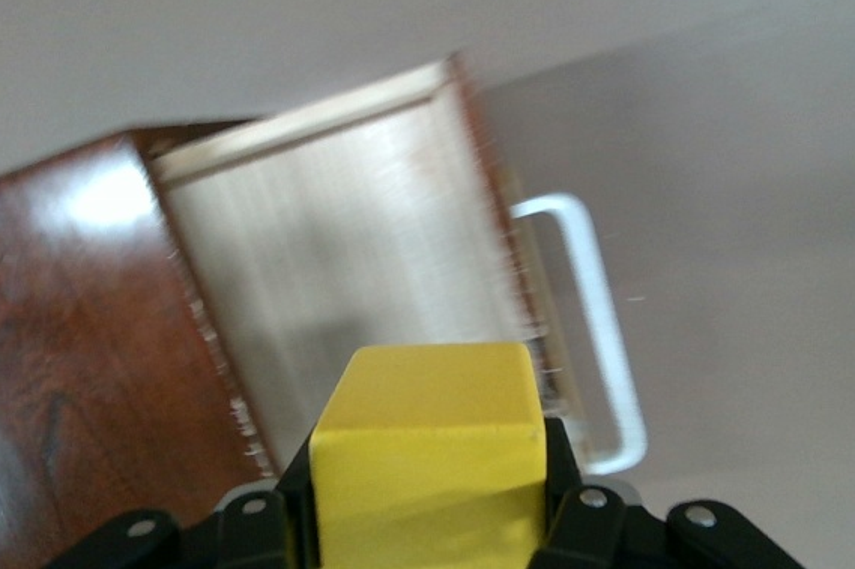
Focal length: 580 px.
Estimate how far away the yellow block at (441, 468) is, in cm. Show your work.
Actual size ≈ 4.9 cm
Opposite edges: (313, 468), (544, 468)
Apparent size = 544 − 313 = 231 px
Depth = focal length × actual size / apparent size = 580 × 4.9 / 231 = 12.3 cm
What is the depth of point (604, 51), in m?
0.417
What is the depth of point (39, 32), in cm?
48.0
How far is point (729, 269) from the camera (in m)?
0.440
